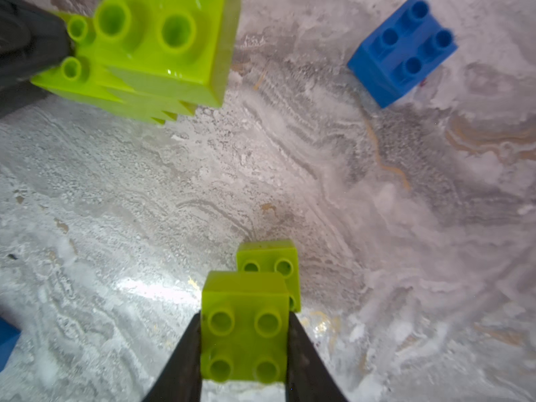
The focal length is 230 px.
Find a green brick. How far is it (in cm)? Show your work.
Location: (244, 312)
Edges: (201, 326), (287, 328)
Size in pixels = √((287 - 201)² + (328 - 326)²) = 86 px
Physical size ≈ 3.1 cm
Depth = focal length × physical size / size in pixels = 230 × 3.1 / 86 = 8.3 cm
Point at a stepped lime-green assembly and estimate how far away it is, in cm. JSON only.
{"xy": [147, 64], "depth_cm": 5.8}
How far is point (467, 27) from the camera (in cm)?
12.2
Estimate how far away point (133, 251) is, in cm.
14.3
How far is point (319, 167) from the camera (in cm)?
13.1
